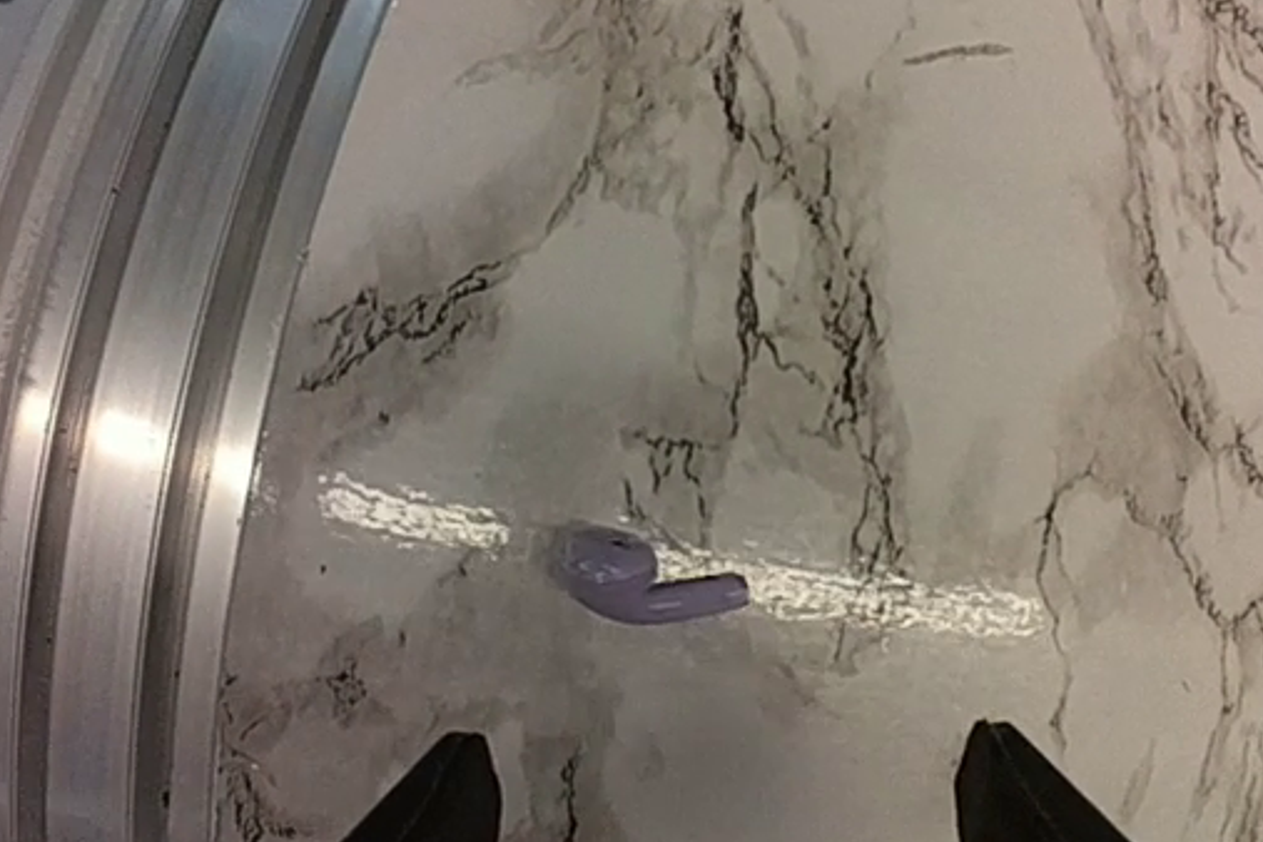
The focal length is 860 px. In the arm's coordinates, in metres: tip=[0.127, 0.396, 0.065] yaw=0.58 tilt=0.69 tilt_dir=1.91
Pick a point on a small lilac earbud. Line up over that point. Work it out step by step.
Small lilac earbud: pixel (604, 561)
Going straight down, the gripper lands at: (672, 697)
Gap right in the image ≈ -0.012 m
Gap up in the image ≈ 0.025 m
Image right, in the arm's axes = (cos(yaw), sin(yaw)) = (cos(0.58), sin(0.58)) = (0.836, 0.548)
Image up, in the arm's axes = (-sin(yaw), cos(yaw)) = (-0.548, 0.836)
Move = gap right · image right + gap up · image up = -0.012 · (0.836, 0.548) + 0.025 · (-0.548, 0.836) = (-0.024, 0.014) m
New position = tip + move = (0.127, 0.396) + (-0.024, 0.014) = (0.103, 0.410) m
Distance to move = √((-0.024)² + 0.014²) = 0.028 m
Lined up to begin with (within 0.02 m)? 0.028 ≥ 0.02, so no
